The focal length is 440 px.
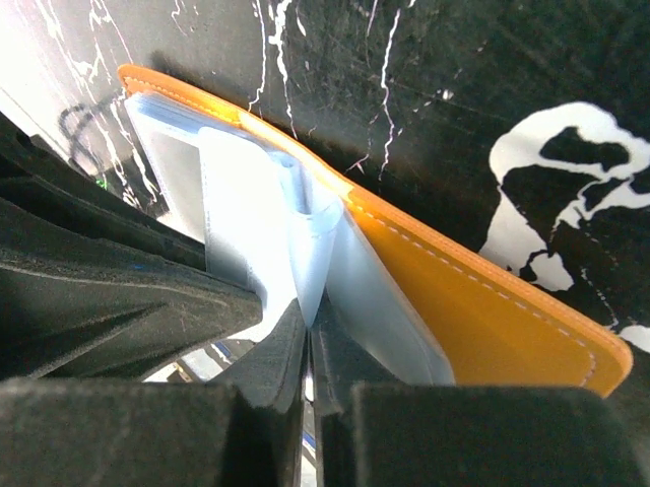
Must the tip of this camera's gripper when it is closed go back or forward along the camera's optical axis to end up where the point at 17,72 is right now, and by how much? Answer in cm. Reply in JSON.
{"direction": "forward", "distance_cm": 14.3}

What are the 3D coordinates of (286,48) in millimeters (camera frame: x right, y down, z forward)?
(-8, -41, 92)

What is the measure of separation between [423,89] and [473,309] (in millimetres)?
47

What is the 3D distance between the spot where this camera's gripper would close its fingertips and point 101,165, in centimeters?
20.0

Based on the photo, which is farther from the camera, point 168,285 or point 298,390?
point 168,285

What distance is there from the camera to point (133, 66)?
135mm

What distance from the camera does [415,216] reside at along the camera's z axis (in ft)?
0.31

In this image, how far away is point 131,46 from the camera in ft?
0.47

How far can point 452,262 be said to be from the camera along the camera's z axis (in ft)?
0.30

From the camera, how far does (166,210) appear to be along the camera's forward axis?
230 mm

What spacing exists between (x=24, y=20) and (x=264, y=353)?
22.1 cm

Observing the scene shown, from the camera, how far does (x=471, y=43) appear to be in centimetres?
6.4

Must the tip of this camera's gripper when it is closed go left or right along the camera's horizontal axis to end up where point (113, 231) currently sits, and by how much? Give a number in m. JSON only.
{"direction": "left", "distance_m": 0.052}

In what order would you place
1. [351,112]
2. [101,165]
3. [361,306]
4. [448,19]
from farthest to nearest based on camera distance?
[101,165], [361,306], [351,112], [448,19]

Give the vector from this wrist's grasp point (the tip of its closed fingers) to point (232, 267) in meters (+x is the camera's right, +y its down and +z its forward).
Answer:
(-0.024, -0.013, -0.009)

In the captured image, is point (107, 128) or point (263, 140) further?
point (107, 128)

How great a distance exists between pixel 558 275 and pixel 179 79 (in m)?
0.11

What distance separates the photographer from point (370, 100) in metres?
0.08

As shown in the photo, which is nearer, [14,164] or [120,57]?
[14,164]

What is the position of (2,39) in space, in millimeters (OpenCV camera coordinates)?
(-199, -127, 266)

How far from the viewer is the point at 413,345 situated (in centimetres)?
10.6

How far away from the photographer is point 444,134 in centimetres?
7.7

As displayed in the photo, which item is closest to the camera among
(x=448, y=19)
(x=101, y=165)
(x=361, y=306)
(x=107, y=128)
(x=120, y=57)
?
(x=448, y=19)

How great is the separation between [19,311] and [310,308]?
7.2cm

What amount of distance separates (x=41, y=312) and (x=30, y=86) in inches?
9.92

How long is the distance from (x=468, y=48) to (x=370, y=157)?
0.03m

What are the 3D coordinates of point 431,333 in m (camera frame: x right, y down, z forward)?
(0.026, 0.022, 0.109)
